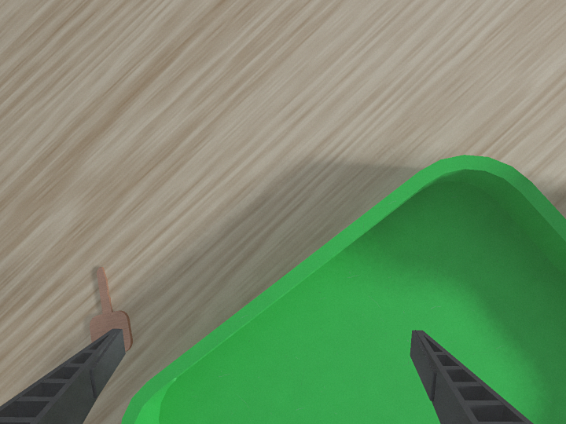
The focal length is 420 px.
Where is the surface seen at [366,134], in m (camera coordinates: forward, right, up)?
(0.272, 0.054, 0.050)

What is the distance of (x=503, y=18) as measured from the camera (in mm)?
268

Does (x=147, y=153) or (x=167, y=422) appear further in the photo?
(x=147, y=153)

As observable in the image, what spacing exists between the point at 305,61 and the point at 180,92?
89mm

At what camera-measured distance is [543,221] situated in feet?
0.719

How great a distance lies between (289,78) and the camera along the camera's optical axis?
0.931ft

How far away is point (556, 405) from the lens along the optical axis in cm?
23.6

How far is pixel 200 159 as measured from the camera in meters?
0.287

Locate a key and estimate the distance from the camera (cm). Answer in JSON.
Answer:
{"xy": [109, 316], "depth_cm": 28.0}

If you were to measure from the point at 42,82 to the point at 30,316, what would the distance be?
170mm

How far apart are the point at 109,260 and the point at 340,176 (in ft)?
0.546

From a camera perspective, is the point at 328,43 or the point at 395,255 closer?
the point at 395,255

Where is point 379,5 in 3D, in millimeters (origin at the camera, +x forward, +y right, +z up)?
(281, 64, 138)

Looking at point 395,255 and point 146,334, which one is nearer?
point 395,255

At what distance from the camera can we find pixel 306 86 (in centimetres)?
28.2

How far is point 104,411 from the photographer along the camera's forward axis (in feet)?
0.908

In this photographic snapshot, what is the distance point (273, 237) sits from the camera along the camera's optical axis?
0.273 metres

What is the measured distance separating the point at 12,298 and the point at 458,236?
0.990ft
